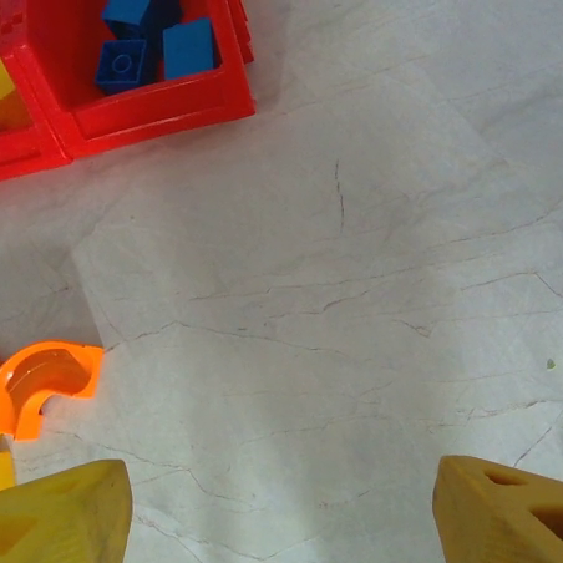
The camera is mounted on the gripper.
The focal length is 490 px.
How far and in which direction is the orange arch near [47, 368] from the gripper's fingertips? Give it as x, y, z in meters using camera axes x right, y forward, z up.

(-0.140, 0.207, -0.007)

